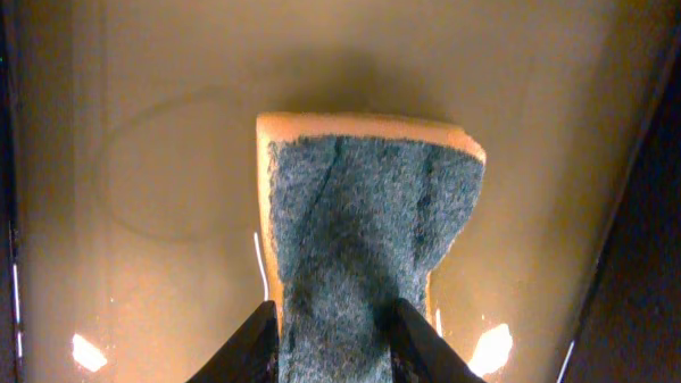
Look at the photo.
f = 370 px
The distance from the camera to point x=365, y=294 is 4 in.
Point x=589, y=319 appears at a camera distance of 5 in.
In camera coordinates, point x=571, y=121 has a depth of 4 in.
Measured point to point, point x=372, y=111 and point x=589, y=319 are 4 in apart.
The distance between the camera and point x=189, y=222 comes out to 4 in.
